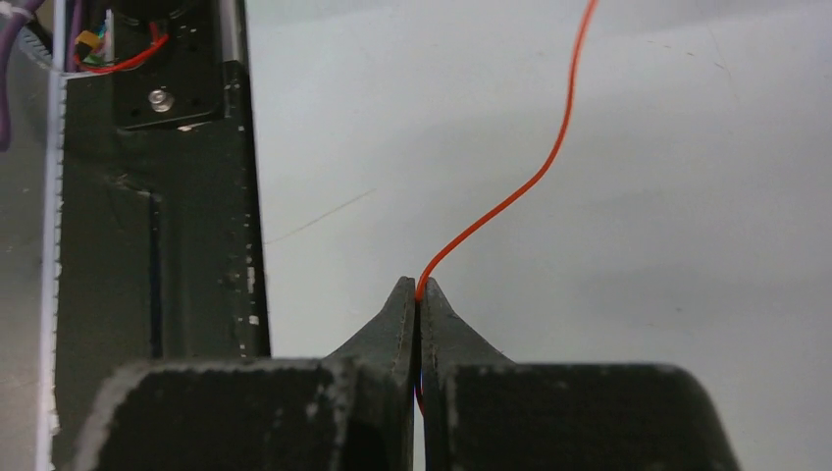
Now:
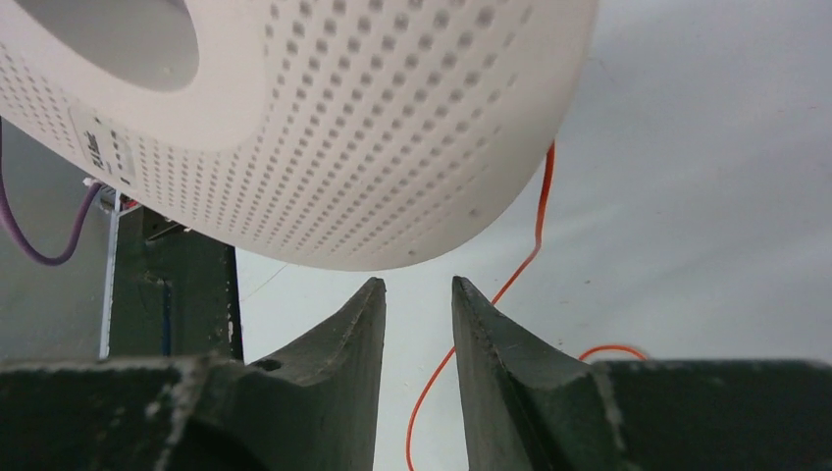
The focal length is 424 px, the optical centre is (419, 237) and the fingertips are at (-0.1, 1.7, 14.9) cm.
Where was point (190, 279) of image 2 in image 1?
[191, 199]
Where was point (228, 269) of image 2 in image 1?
[248, 198]
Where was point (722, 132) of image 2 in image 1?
out of view
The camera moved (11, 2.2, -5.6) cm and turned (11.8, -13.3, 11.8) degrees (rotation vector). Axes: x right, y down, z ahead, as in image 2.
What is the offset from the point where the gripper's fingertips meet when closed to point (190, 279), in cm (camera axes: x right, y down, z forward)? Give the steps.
In image 1: (191, 199)
Lens distortion: small
With the camera's turn undone = (191, 199) rotated by (-11.8, 13.3, -11.8) degrees = (309, 320)
Disparity in x = 309 - 190 = 119 px
Pixels from centre = 309 - 419 = -110 px
Depth = (focal length * move right - pixels from centre * move ahead) / disparity = (424 * 11 - (-110) * (-5.6)) / 119 = (4664 - 616) / 119 = 4048 / 119 = 34.0 cm
Right of the camera ~ -18.6 cm
Down from the camera ~ 3.4 cm
Offset = (right, down, depth) - fingertips = (-18.6, 3.4, 34.0) - (-0.1, 1.7, 14.9) = (-18.5, 1.7, 19.1) cm
Would closing now pinch that exact spot? no
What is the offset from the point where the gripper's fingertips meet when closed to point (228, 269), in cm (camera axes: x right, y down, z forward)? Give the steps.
In image 1: (248, 198)
Lens distortion: small
With the camera's turn undone = (248, 198) rotated by (-11.8, 13.3, -11.8) degrees = (358, 309)
Disparity in x = 358 - 228 = 130 px
Pixels from centre = 358 - 419 = -61 px
Depth = (focal length * move right - pixels from centre * move ahead) / disparity = (424 * 11 - (-61) * (-5.6)) / 130 = (4664 - 341.6) / 130 = 4322.4 / 130 = 33.2 cm
Right of the camera = (x - centre x) * depth / focal length = (228 - 419) * 33.2 / 424 = -15.0 cm
Down from the camera = (y - centre y) * depth / focal length = (269 - 237) * 33.2 / 424 = 2.5 cm
Offset = (right, down, depth) - fingertips = (-15.0, 2.5, 33.2) - (-0.1, 1.7, 14.9) = (-14.9, 0.8, 18.3) cm
Would closing now pinch that exact spot? no
